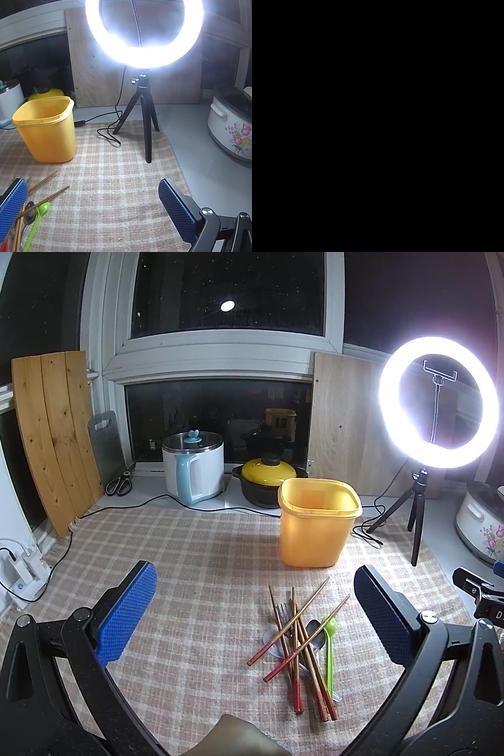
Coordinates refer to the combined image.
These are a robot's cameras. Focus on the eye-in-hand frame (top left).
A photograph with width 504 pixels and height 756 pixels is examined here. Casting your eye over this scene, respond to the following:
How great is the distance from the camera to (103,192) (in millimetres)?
303

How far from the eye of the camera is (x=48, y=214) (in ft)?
0.798

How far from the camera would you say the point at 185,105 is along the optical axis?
2.115 feet

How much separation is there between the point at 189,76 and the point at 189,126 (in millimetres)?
231

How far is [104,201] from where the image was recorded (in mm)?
285

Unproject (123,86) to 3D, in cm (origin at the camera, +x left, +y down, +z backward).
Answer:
(0.8, -15.4, -59.3)

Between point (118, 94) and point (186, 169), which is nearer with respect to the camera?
point (186, 169)

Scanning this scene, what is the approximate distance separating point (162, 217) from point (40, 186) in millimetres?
273

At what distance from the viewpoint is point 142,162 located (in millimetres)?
378

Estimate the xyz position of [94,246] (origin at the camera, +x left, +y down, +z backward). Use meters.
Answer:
(0.043, 0.205, -0.205)

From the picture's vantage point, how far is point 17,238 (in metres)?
0.174

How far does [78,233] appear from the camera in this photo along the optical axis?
0.728 ft

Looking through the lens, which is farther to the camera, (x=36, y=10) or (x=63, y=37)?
(x=63, y=37)

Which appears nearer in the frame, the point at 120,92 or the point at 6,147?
the point at 6,147

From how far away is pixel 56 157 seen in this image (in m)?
0.347

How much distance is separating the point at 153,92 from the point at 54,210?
54.1cm

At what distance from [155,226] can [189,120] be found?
40.4 cm
